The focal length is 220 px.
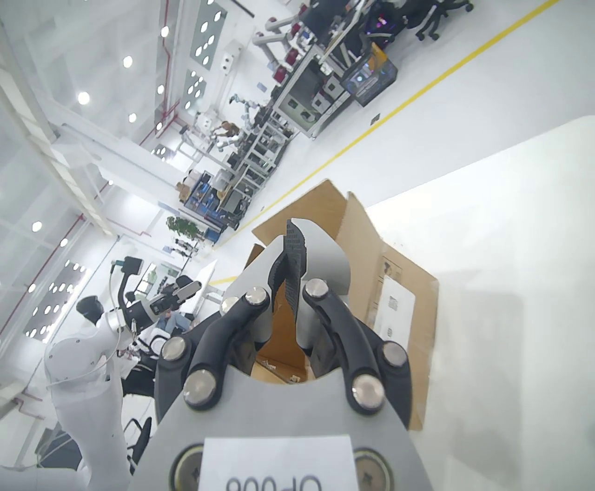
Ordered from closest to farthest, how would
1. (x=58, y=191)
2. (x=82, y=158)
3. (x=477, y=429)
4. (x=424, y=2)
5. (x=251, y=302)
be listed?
(x=251, y=302), (x=477, y=429), (x=424, y=2), (x=82, y=158), (x=58, y=191)

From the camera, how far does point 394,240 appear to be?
1.705 ft

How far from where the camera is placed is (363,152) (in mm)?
2157

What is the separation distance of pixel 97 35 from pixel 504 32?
5.60 metres

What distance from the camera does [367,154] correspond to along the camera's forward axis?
207.3 cm

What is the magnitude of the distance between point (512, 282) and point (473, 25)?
2.56 meters

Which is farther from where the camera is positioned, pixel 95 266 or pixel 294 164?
pixel 95 266

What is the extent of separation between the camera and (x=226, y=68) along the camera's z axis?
5.25 metres

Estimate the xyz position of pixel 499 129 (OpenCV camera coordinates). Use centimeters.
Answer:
(109.3, -55.5, 105.4)

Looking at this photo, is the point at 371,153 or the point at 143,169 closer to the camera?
the point at 371,153

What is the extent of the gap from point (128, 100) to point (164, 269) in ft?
13.87

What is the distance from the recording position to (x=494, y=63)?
1261 millimetres

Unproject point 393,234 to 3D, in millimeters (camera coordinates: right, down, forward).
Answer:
(252, -7, 531)

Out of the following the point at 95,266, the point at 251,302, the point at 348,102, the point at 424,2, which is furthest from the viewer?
the point at 95,266

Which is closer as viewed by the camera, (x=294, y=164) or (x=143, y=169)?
(x=294, y=164)

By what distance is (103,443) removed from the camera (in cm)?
37.2

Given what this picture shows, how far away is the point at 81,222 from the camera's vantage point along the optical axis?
19.137 ft

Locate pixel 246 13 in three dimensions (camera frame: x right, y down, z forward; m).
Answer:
(-0.873, -4.680, 4.376)

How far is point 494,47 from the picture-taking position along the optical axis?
1318 mm

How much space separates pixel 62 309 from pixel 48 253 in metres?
1.43

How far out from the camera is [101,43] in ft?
11.81

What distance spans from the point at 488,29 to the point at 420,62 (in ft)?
2.22

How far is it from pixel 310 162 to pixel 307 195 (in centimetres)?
323.7
